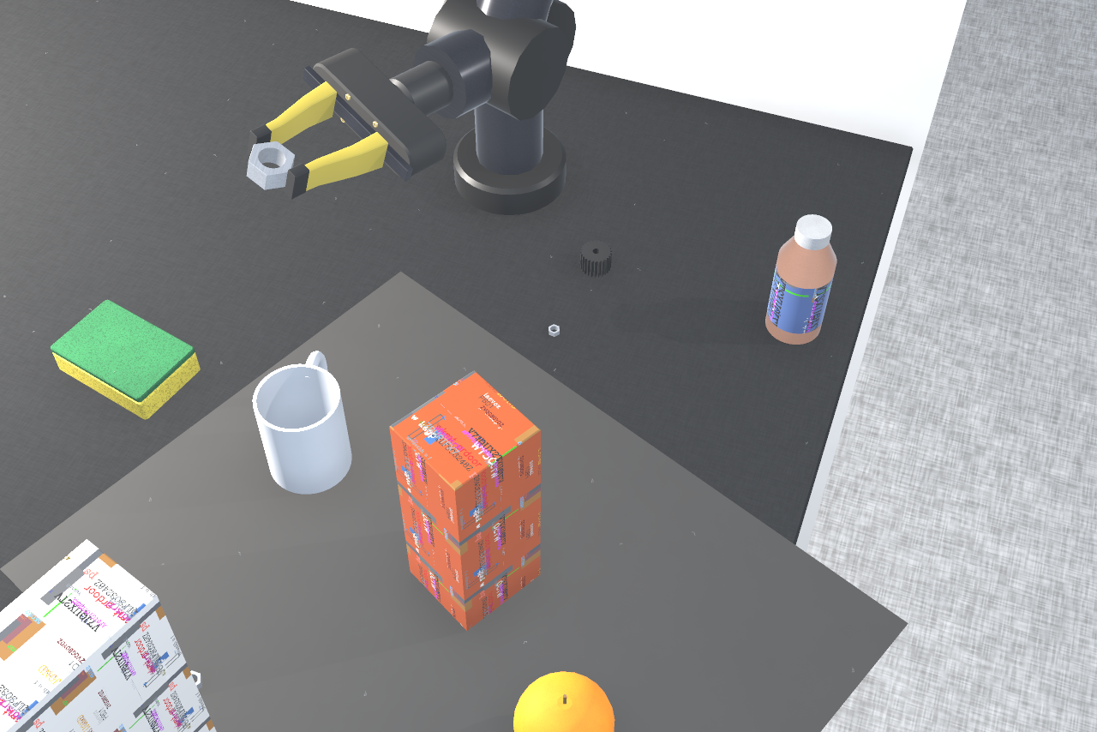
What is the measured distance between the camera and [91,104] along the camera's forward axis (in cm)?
140.5

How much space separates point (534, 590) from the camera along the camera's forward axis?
1.028 m

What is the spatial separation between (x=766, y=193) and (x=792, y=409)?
0.901 ft

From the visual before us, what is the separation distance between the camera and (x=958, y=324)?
7.796ft

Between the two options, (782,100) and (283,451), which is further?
(782,100)

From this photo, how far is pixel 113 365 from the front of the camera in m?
1.133

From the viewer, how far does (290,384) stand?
1.075 m

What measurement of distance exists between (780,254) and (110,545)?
1.992 ft

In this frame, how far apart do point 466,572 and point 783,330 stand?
403 millimetres

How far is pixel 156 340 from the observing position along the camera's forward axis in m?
1.151

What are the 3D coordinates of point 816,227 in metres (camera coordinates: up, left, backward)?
(0.117, -0.226, -1.114)

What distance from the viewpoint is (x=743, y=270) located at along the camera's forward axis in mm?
1252

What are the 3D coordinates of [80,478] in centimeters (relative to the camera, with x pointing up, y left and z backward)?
(-9.3, 38.8, -109.4)

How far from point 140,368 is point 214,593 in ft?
0.735

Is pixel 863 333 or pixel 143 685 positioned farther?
pixel 863 333

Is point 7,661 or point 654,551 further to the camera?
point 654,551

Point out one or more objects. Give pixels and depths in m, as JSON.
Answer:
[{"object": "box", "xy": [470, 497], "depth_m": 0.880}, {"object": "nut", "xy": [270, 155], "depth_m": 1.024}]

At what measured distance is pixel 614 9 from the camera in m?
1.375
